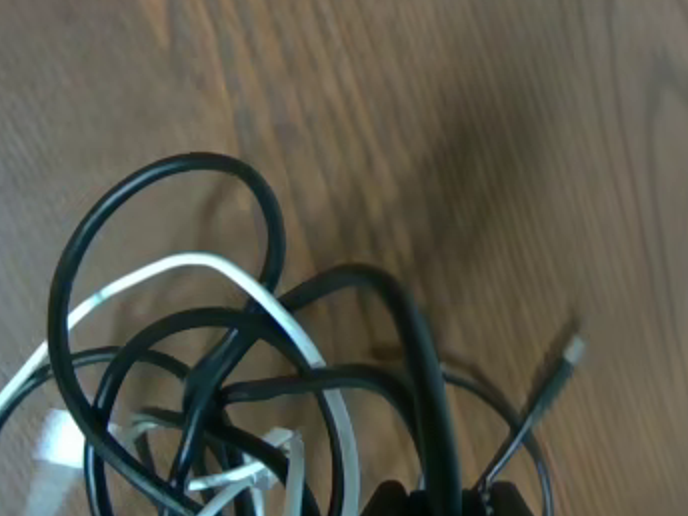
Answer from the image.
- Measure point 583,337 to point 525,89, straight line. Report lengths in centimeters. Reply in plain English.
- The straight-line distance between point 583,337 and point 525,89 is 13.8 cm.
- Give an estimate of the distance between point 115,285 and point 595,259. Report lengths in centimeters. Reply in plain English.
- The segment joining point 115,285 and point 595,259 has a length of 24.0 cm.
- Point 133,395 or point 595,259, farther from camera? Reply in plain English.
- Measured from the camera, the farther of point 133,395 and point 595,259 is point 595,259.
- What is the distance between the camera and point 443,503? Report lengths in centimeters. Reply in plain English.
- The range from the camera to point 443,503 is 8.5 cm.
